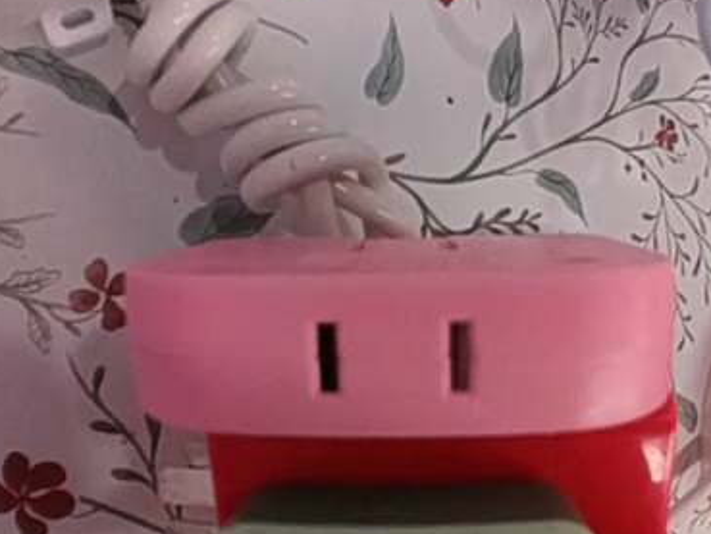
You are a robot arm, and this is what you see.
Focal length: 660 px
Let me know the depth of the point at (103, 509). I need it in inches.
It's roughly 5.2 in from the lens.
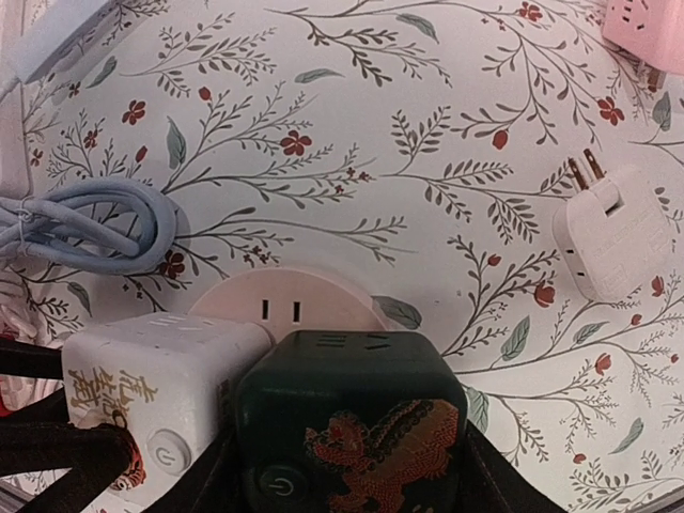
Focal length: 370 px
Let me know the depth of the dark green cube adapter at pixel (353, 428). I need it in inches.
It's roughly 3.0 in from the lens.
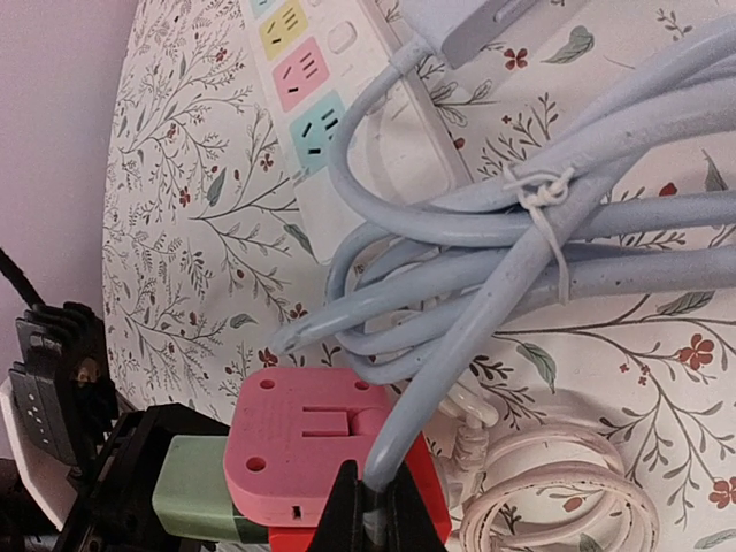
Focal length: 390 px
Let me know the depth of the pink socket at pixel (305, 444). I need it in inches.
It's roughly 4.5 in from the lens.
